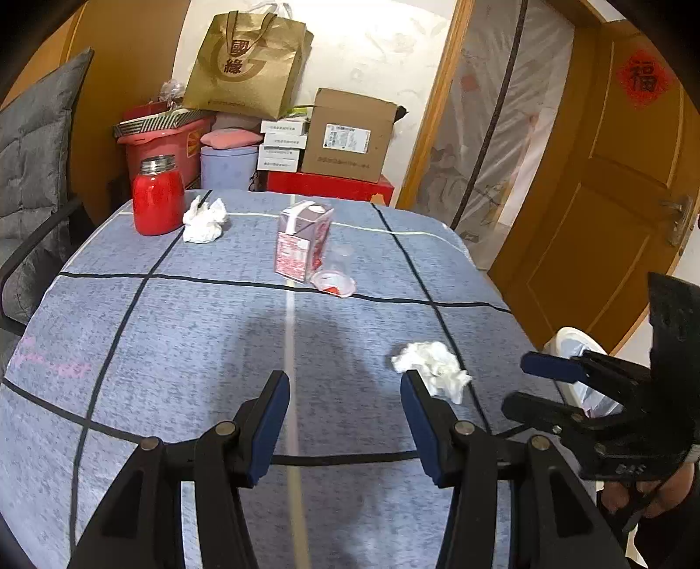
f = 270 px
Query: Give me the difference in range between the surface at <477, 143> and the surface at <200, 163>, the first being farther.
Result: 15 in behind.
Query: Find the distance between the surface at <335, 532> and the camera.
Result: The camera is 4 in from the surface at <335, 532>.
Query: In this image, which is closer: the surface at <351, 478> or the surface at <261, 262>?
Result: Closer: the surface at <351, 478>
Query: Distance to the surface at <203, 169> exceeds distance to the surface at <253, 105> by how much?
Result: Roughly 5 in.
